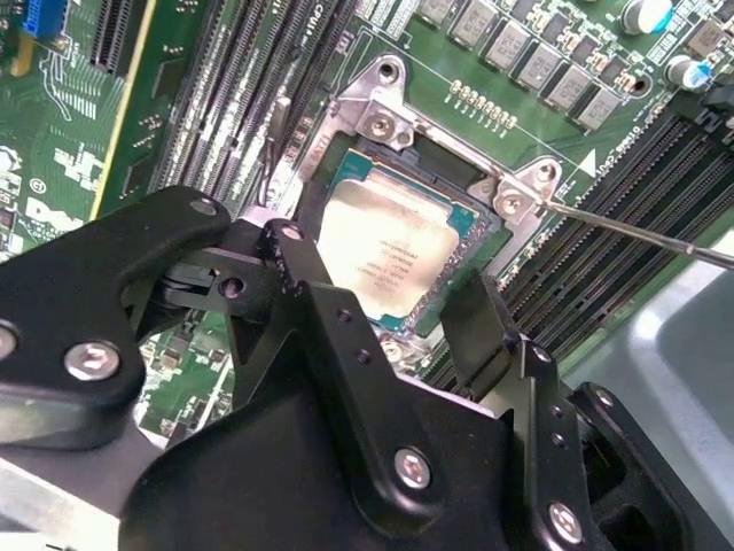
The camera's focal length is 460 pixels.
How far off is pixel <705, 347> from whoever took this picture?
Roughly 142mm
In three-dimensional space, how far apart are pixel <280, 276> and pixel <545, 231>?
Roughly 93mm
How far away from the viewer does pixel <446, 156> sit?
Roughly 137mm
